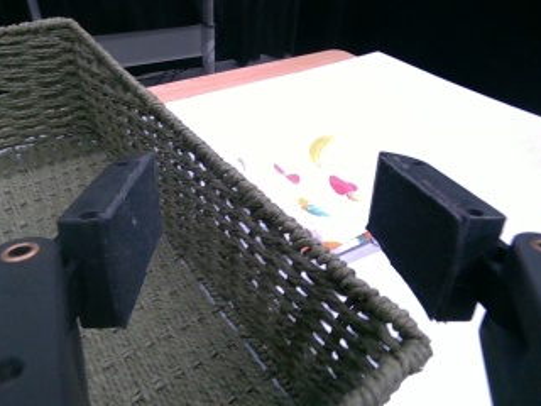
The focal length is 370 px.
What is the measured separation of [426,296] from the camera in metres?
0.091

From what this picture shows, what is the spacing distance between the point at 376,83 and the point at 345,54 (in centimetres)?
17.9

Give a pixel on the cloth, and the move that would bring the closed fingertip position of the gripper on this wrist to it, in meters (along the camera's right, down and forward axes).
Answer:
(320, 181), offset (0.052, -0.017, 0.265)

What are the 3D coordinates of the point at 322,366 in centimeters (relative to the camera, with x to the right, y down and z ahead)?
(2.3, 7.4, 16.9)

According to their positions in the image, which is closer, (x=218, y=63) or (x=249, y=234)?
(x=249, y=234)

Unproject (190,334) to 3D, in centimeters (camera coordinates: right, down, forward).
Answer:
(-5.1, 8.3, 22.8)

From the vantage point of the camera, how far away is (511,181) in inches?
16.02

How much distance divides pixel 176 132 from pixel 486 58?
98.8 cm

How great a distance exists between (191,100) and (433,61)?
860mm

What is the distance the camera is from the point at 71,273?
0.230ft

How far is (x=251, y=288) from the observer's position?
0.199m

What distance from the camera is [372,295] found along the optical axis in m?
0.127

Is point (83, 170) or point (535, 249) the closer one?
point (535, 249)

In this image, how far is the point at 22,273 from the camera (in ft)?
0.208

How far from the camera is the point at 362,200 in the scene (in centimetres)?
33.7

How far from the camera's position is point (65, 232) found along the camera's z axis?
7.2 cm

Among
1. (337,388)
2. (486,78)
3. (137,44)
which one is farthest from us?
(137,44)

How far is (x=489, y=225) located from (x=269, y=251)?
0.328 ft
